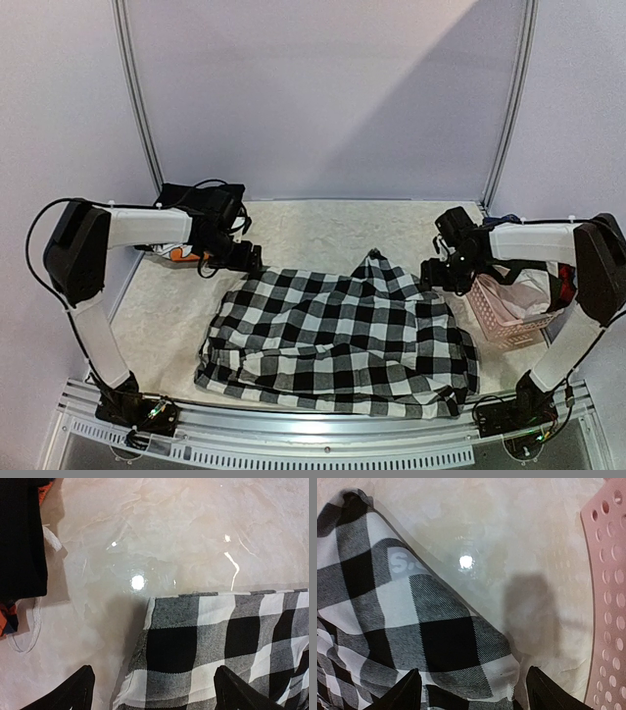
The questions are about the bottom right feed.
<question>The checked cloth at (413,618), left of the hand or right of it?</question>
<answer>Left</answer>
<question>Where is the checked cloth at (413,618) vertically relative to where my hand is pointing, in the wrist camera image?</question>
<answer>Up 23mm</answer>
